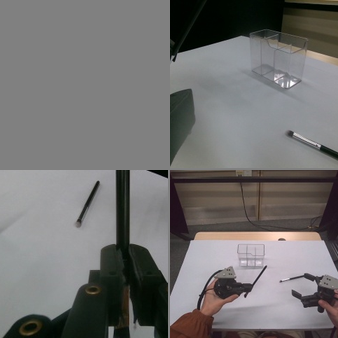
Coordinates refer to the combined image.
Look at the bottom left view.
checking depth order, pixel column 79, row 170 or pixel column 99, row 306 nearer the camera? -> Pixel column 99, row 306
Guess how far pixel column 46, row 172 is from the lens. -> 39.5 cm
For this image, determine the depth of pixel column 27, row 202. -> 32.3 cm
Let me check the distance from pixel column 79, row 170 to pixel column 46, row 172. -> 7.6 cm
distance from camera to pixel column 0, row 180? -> 35.3 cm
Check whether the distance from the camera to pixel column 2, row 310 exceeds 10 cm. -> Yes
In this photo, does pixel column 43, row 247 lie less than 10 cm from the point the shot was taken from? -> No
